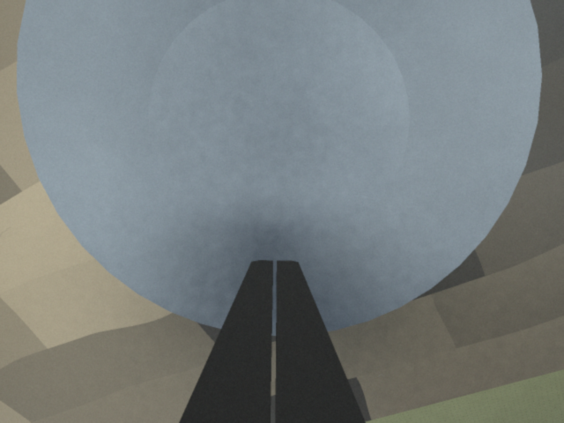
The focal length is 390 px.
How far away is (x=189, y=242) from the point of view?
0.179m

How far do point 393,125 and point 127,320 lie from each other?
0.168 metres

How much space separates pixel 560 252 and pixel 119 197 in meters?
0.206

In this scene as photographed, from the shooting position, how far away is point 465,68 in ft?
0.457

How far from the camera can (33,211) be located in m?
0.182

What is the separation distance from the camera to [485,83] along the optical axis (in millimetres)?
139

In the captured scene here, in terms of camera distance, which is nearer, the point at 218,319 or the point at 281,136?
the point at 281,136

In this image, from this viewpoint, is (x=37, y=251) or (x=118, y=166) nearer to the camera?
(x=118, y=166)

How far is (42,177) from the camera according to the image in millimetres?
152

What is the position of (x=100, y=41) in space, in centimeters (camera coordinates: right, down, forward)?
(-6.3, -5.9, 13.7)

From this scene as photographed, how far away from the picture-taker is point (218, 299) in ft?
0.606

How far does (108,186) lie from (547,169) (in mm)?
187

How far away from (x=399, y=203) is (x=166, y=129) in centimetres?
10.3

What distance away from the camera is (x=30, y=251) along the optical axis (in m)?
0.193

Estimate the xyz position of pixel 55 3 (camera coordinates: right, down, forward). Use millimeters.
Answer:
(-72, -66, 125)

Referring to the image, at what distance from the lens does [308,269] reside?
0.608 feet

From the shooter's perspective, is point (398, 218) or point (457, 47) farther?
point (398, 218)

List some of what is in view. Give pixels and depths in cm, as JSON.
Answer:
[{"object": "plate", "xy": [279, 140], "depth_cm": 16.1}]
